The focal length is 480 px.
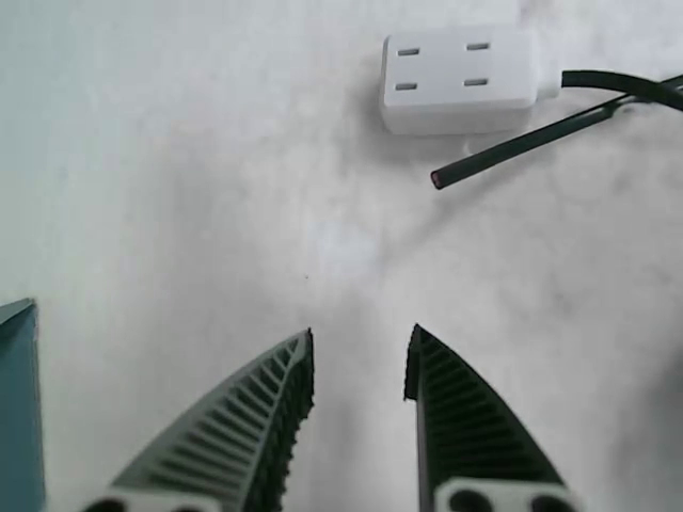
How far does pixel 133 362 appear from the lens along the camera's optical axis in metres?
0.18

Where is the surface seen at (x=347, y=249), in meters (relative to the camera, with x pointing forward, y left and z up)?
(0.168, -0.002, 0.003)

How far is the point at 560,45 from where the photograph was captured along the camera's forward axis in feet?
0.52

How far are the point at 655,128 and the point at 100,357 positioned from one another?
210 millimetres

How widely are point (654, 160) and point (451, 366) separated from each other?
0.304 feet

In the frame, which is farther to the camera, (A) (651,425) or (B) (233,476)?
(A) (651,425)

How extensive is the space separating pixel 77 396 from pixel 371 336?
4.76 inches

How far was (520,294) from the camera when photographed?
15.0 centimetres

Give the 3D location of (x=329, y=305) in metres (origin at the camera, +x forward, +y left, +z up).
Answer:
(0.167, 0.005, -0.017)

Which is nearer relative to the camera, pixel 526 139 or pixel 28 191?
pixel 526 139

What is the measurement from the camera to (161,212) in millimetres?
193

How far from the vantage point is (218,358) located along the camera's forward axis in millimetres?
176

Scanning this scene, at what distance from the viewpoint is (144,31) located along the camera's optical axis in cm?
21.0

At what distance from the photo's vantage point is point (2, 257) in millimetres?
212

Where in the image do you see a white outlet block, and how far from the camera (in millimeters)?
(459, 80), 148 millimeters

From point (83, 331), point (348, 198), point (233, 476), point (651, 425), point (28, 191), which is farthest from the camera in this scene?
point (28, 191)

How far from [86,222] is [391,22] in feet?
0.48

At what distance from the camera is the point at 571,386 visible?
0.14 metres
